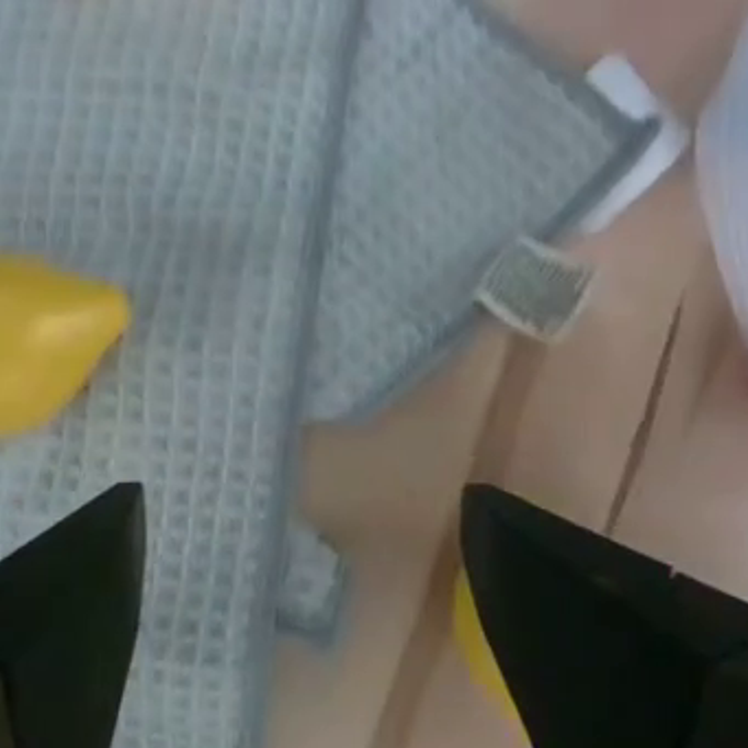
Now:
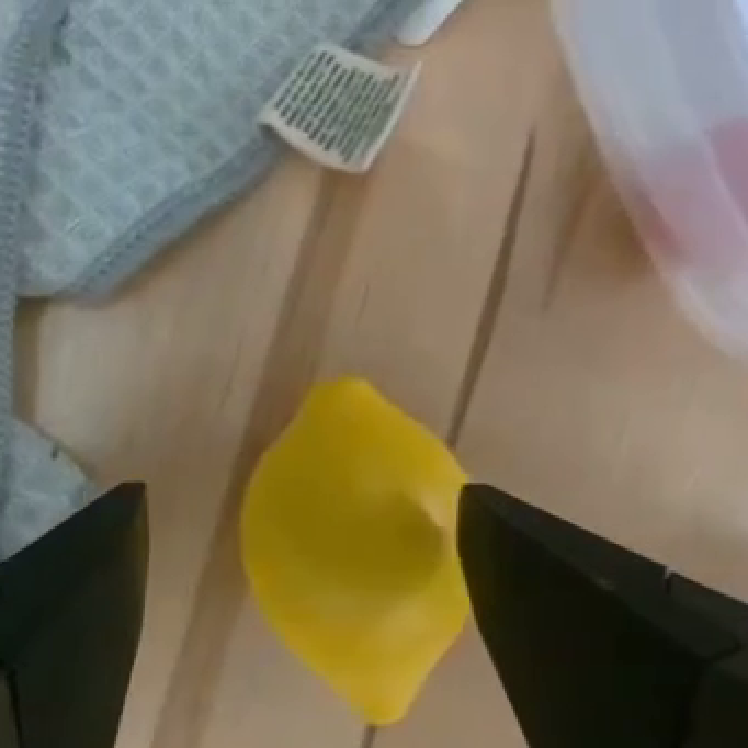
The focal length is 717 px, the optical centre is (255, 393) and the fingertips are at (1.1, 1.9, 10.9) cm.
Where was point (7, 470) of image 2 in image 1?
[288, 550]
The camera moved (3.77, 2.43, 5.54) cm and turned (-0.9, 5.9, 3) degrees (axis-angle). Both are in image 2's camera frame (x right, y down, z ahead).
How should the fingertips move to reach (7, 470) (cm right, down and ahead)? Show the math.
In image 1: (288, 550)
Lens distortion: small
Corrected for the turn = (288, 550) rotated by (0.9, -5.9, -3) degrees = (222, 538)
Shift in x = 222 - 7 = 215 px
Pixels from centre = 222 - 255 = -33 px
Depth = (focal length * move right - pixels from centre * move ahead) / shift = (717 * 3.77 - (-33) * 5.54) / 215 = (2703.09 - (-182.82)) / 215 = 2885.91 / 215 = 13.4 cm
Right of the camera = (x - centre x) * depth / focal length = (7 - 255) * 13.4 / 717 = -4.6 cm
Down from the camera = (y - centre y) * depth / focal length = (470 - 393) * 13.4 / 717 = 1.4 cm
From the fingertips = (right, down, depth) - fingertips = (-4.6, 1.4, 13.4) - (1.1, 1.9, 10.9) = (-5.7, -0.5, 2.5) cm
Between the fingers? no
